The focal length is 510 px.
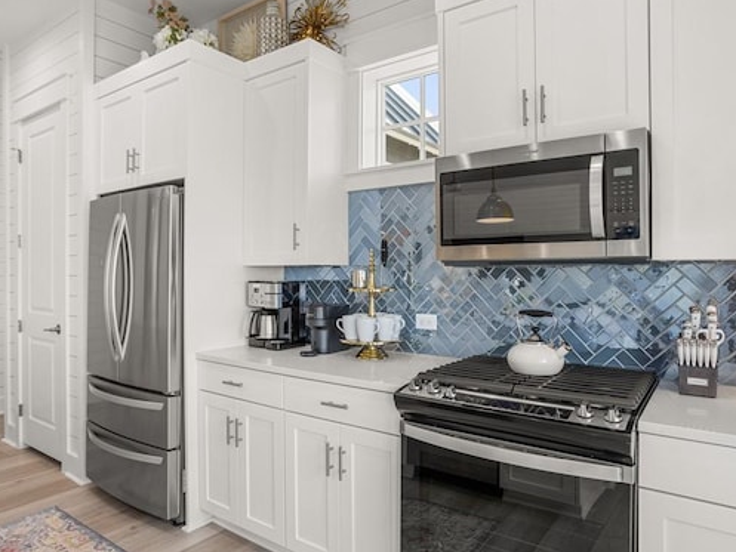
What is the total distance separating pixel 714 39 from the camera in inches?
61.8

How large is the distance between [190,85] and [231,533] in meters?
2.31

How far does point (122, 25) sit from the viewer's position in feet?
11.3

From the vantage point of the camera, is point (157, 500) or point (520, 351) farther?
point (157, 500)

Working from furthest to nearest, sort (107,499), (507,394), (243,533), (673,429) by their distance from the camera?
(107,499) → (243,533) → (507,394) → (673,429)

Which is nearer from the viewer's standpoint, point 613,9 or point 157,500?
point 613,9

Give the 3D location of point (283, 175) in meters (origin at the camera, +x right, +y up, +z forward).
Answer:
(-0.46, 0.55, 2.81)

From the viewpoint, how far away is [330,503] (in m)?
2.09

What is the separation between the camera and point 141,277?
2757 mm

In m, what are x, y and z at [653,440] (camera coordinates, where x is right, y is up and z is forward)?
(0.80, -0.46, 1.41)

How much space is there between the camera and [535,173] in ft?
6.12

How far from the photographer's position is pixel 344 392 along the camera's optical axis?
2.06m

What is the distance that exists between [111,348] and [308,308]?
1.19m

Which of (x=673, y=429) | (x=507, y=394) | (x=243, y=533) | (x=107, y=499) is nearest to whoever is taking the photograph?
(x=673, y=429)

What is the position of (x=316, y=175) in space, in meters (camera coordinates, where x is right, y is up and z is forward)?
(-0.27, 0.53, 2.71)

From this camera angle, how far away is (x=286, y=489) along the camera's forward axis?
225 cm

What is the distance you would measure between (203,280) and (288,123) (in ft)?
3.14

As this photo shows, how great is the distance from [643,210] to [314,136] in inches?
65.5

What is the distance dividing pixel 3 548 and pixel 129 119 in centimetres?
234

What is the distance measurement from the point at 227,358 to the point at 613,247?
1.80 meters

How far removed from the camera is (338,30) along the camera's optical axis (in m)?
2.94

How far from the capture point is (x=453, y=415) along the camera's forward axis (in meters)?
1.72
